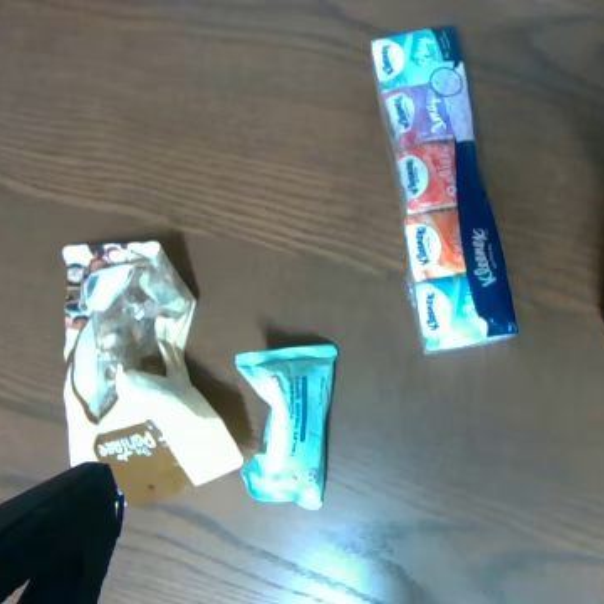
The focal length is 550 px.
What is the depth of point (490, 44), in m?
0.51
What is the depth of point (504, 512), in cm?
43.8
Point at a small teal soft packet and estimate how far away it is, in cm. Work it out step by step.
Pixel: (289, 374)
Edge pixels: (286, 349), (286, 500)
Span in pixels = 500 - 349 = 151 px
Real span ≈ 11.6 cm
Depth = focal length · real span / span in pixels = 550 · 11.6 / 151 = 42.3 cm
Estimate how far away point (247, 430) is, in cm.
46.3
